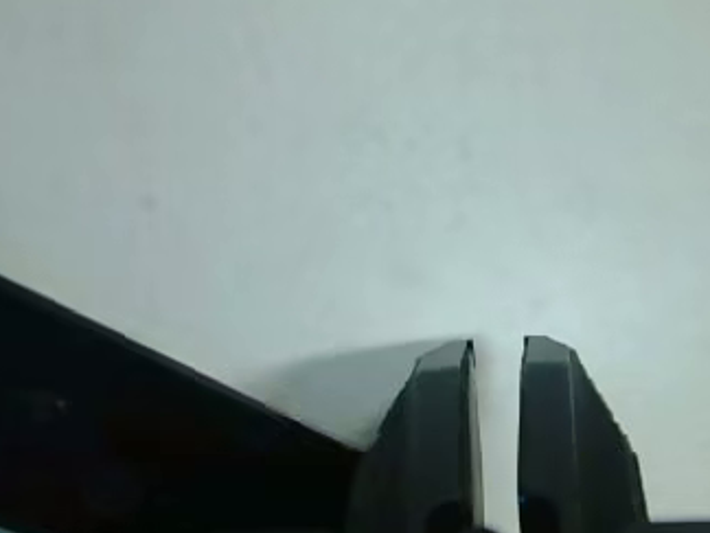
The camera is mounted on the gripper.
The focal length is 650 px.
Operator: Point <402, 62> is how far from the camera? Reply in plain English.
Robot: Looking through the camera, point <402, 62> is about 0.126 m away.
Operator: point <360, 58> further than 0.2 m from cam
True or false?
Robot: false
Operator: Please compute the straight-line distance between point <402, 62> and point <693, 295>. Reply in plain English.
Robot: The distance separating point <402, 62> and point <693, 295> is roughly 0.078 m.
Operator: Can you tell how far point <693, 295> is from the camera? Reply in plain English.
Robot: Looking through the camera, point <693, 295> is about 0.136 m away.
